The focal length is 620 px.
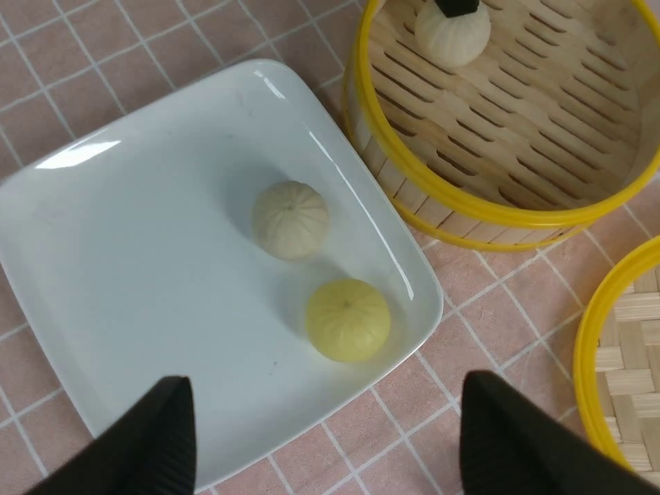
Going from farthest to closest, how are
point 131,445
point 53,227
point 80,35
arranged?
point 80,35 > point 53,227 > point 131,445

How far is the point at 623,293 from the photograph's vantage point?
1.477 ft

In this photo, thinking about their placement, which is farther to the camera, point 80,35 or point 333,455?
point 80,35

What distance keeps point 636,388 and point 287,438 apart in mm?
238

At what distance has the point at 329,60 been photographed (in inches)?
19.22

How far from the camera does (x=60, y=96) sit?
1.473 feet

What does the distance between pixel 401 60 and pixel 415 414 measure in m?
0.253

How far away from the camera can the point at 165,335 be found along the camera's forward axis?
0.404 metres

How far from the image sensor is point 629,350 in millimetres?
438

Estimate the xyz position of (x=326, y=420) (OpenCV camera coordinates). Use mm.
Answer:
(-2, 113, 405)

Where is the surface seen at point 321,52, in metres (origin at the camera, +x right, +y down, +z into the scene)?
(-0.007, -0.152, 0.489)

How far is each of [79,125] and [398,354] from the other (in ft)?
0.908

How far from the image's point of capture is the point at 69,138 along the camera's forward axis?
1.444 feet

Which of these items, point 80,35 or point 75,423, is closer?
point 75,423

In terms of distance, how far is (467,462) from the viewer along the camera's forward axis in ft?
0.375

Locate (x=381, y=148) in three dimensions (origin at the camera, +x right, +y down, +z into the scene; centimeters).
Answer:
(3.4, -6.5, 41.4)

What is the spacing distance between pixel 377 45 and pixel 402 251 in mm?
153

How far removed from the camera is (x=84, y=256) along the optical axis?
0.411m

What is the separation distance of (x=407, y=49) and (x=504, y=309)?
0.658ft

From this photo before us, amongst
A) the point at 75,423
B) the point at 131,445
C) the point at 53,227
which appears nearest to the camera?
the point at 131,445

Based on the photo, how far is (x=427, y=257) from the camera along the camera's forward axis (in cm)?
44.9

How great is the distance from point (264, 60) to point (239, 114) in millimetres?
42
